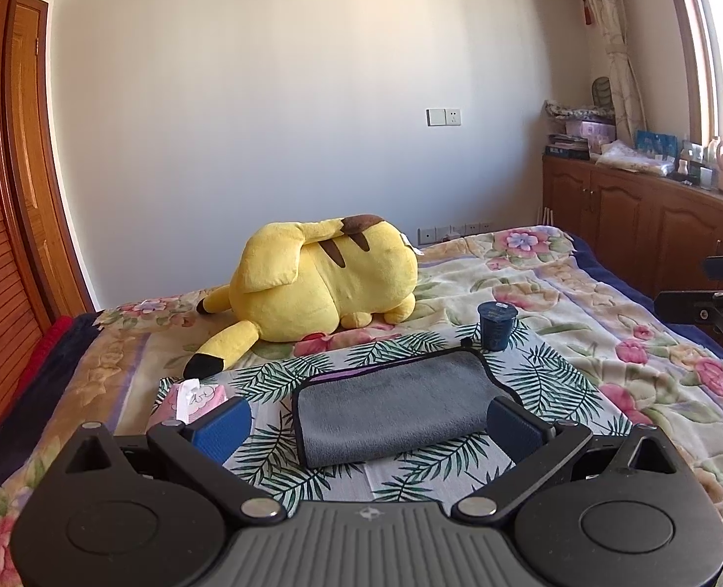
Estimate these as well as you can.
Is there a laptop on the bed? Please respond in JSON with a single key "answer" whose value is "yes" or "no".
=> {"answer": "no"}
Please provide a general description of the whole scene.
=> The photo shows a bedroom with a floral-patterned bed on which a large yellow plush toy lies beside a leaf-print cloth. A grey towel, a dark blue cup and a pink packet rest on or beside that cloth. A plain pale wall stands behind the bed, with a wooden door on the left and a wooden cabinet holding assorted items near a window on the right.
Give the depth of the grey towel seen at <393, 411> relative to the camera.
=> 0.468 m
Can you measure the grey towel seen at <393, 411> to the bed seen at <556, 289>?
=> 0.564 m
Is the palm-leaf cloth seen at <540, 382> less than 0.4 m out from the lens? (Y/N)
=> N
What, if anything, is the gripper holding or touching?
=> Nothing appears to be held.
